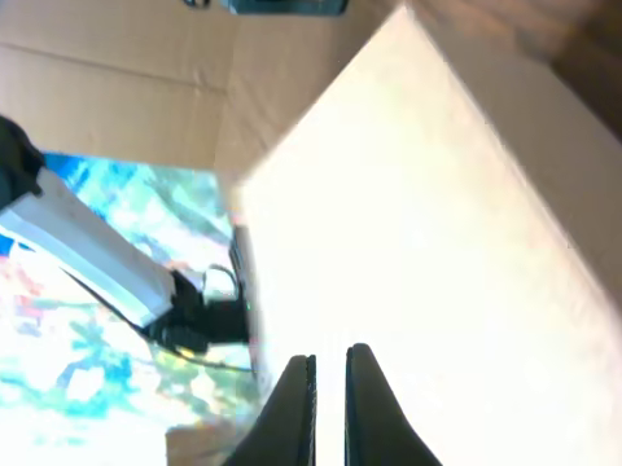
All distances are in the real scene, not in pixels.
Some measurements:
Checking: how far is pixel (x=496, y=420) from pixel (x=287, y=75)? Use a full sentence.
Pixel (x=496, y=420) and pixel (x=287, y=75) are 21.5 inches apart.

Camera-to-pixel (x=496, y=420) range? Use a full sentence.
The distance from the camera to pixel (x=496, y=420) is 5.3 inches.

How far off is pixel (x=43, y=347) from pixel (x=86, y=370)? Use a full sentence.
The real-world distance between pixel (x=86, y=370) and pixel (x=43, y=347) is approximately 4.8 inches.

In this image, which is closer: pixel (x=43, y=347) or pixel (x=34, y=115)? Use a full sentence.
Between pixel (x=43, y=347) and pixel (x=34, y=115), the one closer to the camera is pixel (x=34, y=115).

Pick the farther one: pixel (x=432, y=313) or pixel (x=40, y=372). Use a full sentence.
Of pixel (x=432, y=313) and pixel (x=40, y=372), the one sitting further away is pixel (x=40, y=372).

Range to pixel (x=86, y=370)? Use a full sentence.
The depth of pixel (x=86, y=370) is 42.5 inches.

